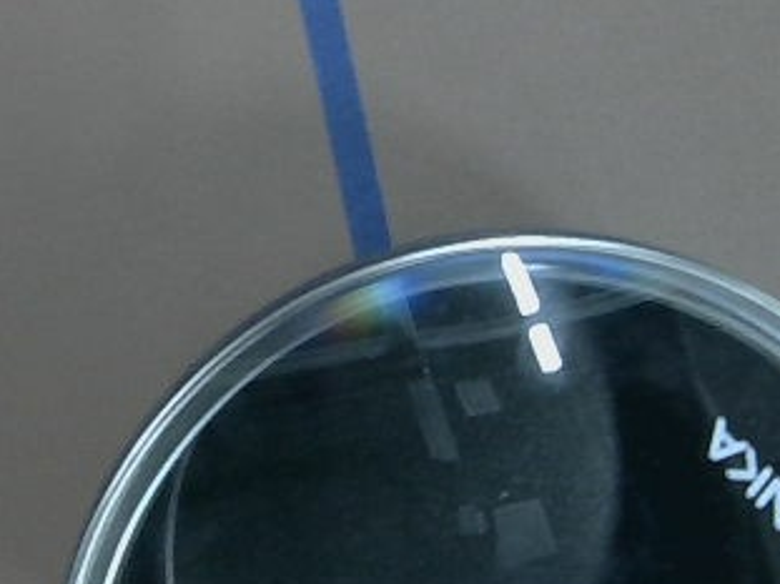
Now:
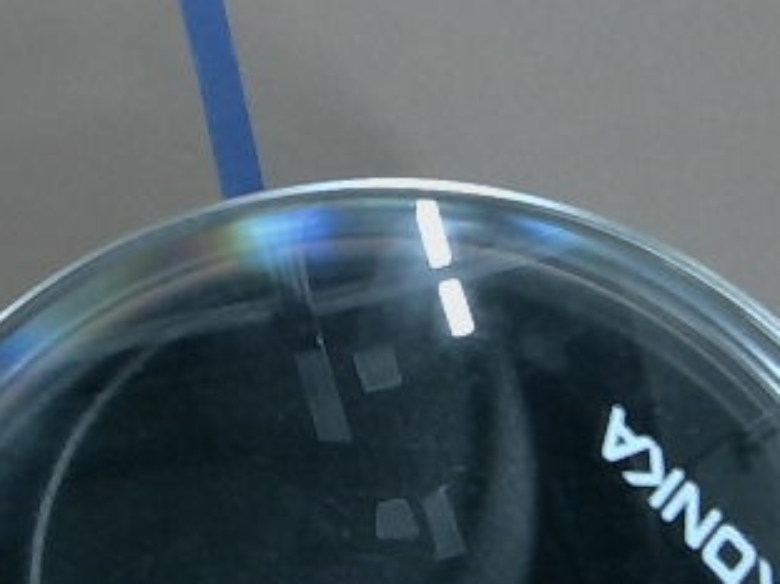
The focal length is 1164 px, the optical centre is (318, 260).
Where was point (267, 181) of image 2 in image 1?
[381, 179]
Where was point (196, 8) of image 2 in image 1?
[318, 20]
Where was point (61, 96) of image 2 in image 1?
[195, 102]
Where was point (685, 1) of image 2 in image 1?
[768, 6]
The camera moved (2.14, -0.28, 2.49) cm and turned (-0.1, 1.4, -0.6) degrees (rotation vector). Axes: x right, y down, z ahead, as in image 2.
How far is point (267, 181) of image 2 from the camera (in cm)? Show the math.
Same point in image 1: (381, 179)
Lens distortion: small
Corrected for the turn = (381, 179) rotated by (0.1, -1.4, 0.6) degrees = (353, 178)
Disparity in x = 353 - 267 = 86 px
Pixels from centre = 353 - 318 = 35 px
Depth = (focal length * move right - pixels from centre * move ahead) / disparity = (1164 * 2.14 - 35 * 2.49) / 86 = (2490.96 - 87.15) / 86 = 2403.81 / 86 = 28.0 cm
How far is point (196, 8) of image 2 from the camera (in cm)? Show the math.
Same point in image 1: (318, 20)
Lens distortion: small
Corrected for the turn = (318, 20) rotated by (0.1, -1.4, 0.6) degrees = (292, 18)
Disparity in x = 292 - 196 = 96 px
Pixels from centre = 292 - 318 = -26 px
Depth = (focal length * move right - pixels from centre * move ahead) / disparity = (1164 * 2.14 - (-26) * 2.49) / 96 = (2490.96 - (-64.74)) / 96 = 2555.7 / 96 = 26.6 cm
